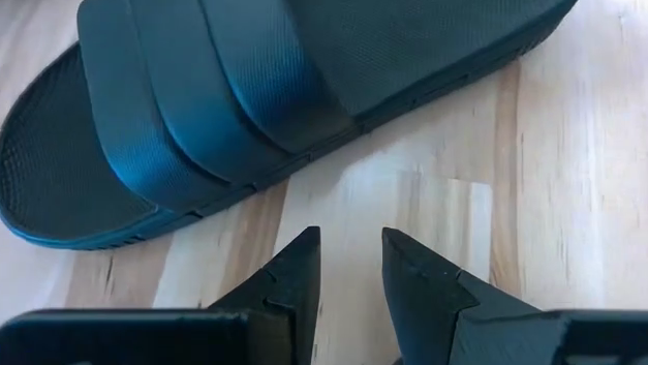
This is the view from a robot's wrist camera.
### What's the camera depth reading for the spot at (567,73) in metres?
0.158 m

### how far is the spot at (471,188) from the spot at (341,352) in real life
Use metres.
0.085 m

### Checking: how far is the spot at (471,188) from my camera right now in metres?
0.143 m

### Checking: how far is the spot at (355,226) from my camera right now in metres?
0.140 m

